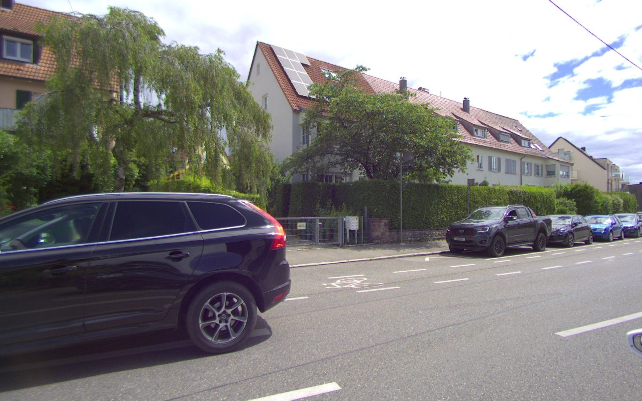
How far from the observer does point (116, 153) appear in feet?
31.0

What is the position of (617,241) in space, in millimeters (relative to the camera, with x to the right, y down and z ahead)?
(14466, 1813, 16178)

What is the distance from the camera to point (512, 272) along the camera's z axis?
789cm

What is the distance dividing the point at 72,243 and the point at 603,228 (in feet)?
75.2

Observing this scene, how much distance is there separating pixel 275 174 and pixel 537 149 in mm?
38841

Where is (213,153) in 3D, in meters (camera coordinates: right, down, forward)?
(-3.08, -1.31, 9.19)

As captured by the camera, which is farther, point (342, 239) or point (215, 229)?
point (342, 239)

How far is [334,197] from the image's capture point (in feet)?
52.9

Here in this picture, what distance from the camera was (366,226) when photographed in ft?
45.8

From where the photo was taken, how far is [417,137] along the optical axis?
13.6m

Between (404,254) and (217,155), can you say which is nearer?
(217,155)

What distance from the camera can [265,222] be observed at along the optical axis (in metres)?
3.87

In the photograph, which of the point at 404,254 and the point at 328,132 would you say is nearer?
the point at 404,254

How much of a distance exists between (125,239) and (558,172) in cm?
4959

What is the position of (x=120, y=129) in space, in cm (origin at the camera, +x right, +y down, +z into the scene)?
(-591, -204, 957)

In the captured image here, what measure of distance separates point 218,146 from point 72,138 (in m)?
3.39

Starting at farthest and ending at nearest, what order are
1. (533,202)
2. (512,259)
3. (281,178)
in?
(533,202) → (281,178) → (512,259)

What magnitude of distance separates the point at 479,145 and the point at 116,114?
32242 millimetres

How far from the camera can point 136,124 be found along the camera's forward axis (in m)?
9.09

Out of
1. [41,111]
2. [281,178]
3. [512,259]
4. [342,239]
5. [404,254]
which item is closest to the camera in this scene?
[41,111]

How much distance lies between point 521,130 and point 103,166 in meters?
50.1

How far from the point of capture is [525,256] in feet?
35.7

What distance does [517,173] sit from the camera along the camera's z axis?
38.2m
